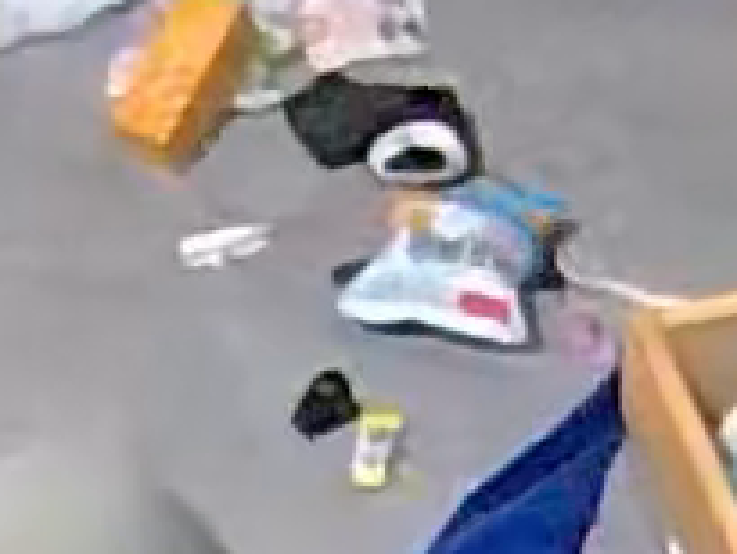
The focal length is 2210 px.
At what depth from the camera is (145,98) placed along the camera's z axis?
4.544 feet

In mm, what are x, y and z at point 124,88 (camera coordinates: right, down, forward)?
(-153, -118, 1391)

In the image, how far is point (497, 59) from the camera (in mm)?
1372

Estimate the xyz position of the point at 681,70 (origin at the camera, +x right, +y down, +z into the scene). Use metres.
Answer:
(0.191, -0.126, 1.354)

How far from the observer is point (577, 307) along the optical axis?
1243 mm

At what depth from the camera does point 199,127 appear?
1377mm

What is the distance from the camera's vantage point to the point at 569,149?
4.347 feet

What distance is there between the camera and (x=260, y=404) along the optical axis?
1.25 metres

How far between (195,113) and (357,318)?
19.7cm

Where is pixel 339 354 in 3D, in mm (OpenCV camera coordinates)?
(-16, 44, 1261)

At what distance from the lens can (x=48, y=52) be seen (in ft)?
4.68

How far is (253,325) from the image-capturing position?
4.228ft

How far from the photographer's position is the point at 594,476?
2.837ft
